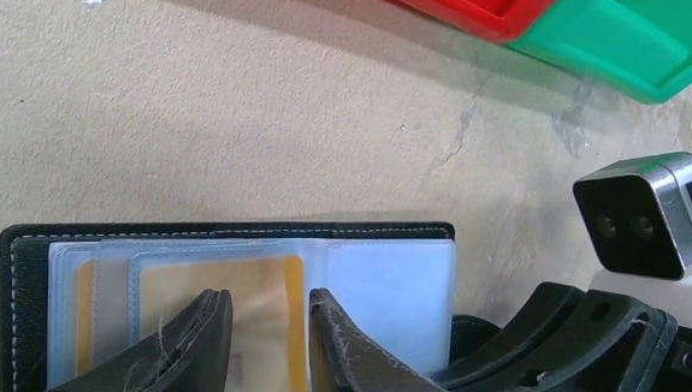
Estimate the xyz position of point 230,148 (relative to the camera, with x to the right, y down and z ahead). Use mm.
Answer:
(-36, -15, 159)

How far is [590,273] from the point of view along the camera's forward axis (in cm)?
30.1

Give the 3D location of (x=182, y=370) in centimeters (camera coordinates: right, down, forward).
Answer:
(-2.7, 2.9, 8.2)

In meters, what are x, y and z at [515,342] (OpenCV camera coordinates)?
(0.060, 0.052, 0.188)

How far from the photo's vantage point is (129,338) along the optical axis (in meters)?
0.136

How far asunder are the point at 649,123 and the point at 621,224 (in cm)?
16.0

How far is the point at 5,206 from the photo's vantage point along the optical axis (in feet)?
0.395

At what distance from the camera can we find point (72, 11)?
129 millimetres

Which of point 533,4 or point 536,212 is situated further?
point 536,212

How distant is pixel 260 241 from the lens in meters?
0.161

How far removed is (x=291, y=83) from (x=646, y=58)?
160mm

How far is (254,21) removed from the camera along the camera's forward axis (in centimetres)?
16.2

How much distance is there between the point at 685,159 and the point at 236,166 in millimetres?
153

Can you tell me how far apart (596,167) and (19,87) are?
11.01 inches

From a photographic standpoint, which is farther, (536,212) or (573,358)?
(536,212)

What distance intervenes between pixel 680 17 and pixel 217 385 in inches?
10.15

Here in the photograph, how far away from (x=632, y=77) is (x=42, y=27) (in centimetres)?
23.3

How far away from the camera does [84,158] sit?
0.433 feet

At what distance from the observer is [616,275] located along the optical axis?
215 mm

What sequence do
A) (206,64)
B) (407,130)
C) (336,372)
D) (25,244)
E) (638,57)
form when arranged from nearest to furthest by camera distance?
(336,372), (25,244), (206,64), (407,130), (638,57)

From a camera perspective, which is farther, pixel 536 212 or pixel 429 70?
pixel 536 212

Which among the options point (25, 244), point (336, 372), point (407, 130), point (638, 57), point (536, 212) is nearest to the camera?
point (336, 372)

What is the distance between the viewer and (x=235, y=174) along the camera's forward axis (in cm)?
16.0
